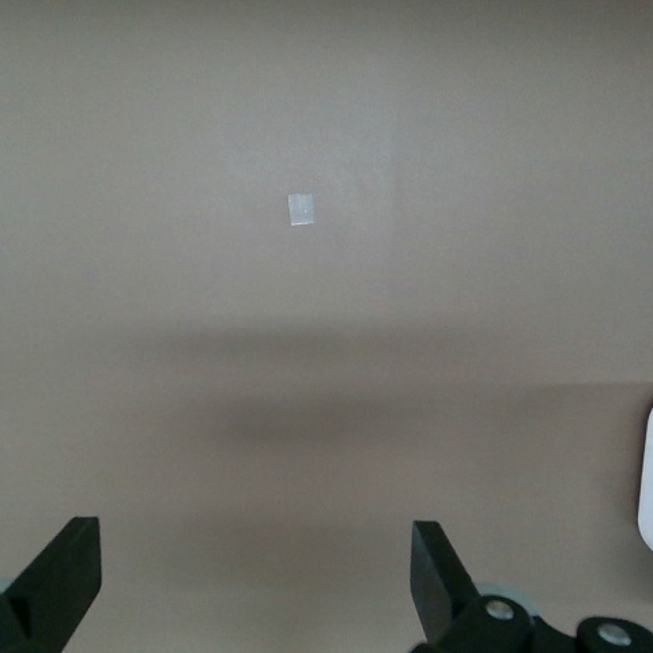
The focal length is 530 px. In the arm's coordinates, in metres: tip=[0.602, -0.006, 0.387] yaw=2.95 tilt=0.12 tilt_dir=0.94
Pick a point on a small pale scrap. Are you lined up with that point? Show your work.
Small pale scrap: pixel (301, 203)
Going straight down, the gripper lands at: (300, 317)
Gap right in the picture ≈ 0.001 m
Gap up in the picture ≈ 0.116 m
Picture right, in the arm's axes = (cos(yaw), sin(yaw)) = (cos(2.95), sin(2.95)) = (-0.982, 0.190)
Picture up, in the arm's axes = (-sin(yaw), cos(yaw)) = (-0.190, -0.982)
Move = gap right × picture right + gap up × picture up = 0.001 × (-0.982, 0.190) + 0.116 × (-0.190, -0.982) = (-0.023, -0.114) m
Target = tip + move = (0.602, -0.006) + (-0.023, -0.114) = (0.579, -0.120) m
Length of the move = √((-0.023)² + (-0.114)²) = 0.116 m
Lined up (within 0.02 m)? 0.116 ≥ 0.02, so no
